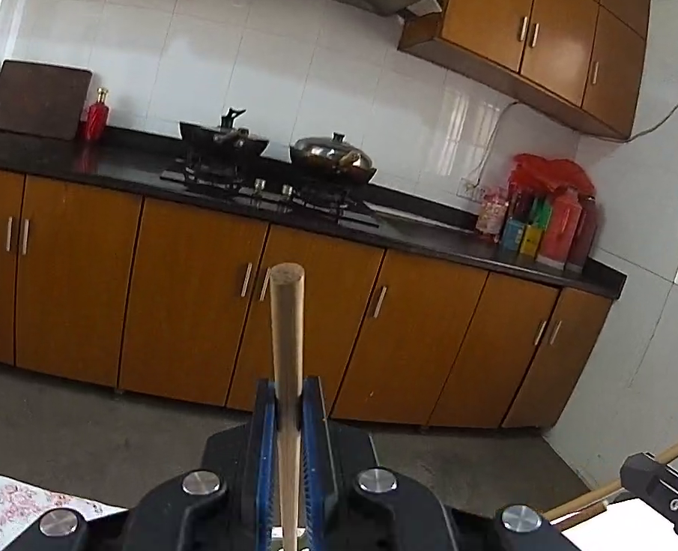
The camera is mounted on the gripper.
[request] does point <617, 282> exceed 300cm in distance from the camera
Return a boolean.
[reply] false
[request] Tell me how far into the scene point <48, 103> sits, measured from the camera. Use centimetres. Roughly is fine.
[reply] about 144cm
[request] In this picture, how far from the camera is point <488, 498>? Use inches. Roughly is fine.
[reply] about 59in
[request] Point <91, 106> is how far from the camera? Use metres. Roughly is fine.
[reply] about 1.49m
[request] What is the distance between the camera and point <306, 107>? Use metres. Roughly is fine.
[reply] about 1.78m
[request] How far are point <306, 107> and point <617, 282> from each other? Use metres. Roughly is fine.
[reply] about 1.55m
